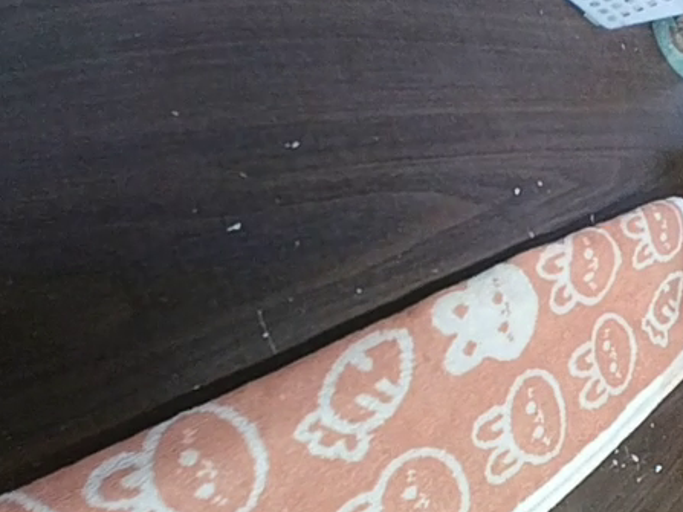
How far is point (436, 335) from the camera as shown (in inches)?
8.66

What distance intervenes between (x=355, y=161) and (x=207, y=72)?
8.0 centimetres

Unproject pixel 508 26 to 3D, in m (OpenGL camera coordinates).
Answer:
(0.109, 0.155, -0.310)

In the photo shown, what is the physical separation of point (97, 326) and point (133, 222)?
1.67 inches

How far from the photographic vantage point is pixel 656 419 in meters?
0.29

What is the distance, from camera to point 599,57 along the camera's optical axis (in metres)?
0.35

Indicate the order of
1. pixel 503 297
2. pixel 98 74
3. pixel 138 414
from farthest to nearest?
pixel 503 297 > pixel 98 74 > pixel 138 414

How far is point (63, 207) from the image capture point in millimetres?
180

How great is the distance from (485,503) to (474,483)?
13 millimetres

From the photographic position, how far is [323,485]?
0.19 meters

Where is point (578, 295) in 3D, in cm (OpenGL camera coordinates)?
(13.4, -2.2, -26.9)

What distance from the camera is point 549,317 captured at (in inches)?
10.04

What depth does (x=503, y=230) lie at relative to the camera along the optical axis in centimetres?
26.5

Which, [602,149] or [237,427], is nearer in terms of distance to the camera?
[237,427]

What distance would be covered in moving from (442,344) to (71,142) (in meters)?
0.18

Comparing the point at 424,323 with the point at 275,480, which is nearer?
the point at 275,480

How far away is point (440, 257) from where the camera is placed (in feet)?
0.80

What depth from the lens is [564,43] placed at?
1.098 feet

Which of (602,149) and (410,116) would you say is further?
(602,149)

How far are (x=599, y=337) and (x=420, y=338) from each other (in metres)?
0.13

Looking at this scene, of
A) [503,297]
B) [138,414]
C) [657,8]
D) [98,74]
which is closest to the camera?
[138,414]

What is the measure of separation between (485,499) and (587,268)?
0.14 m

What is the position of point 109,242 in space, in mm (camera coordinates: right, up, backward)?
(-90, 6, -185)
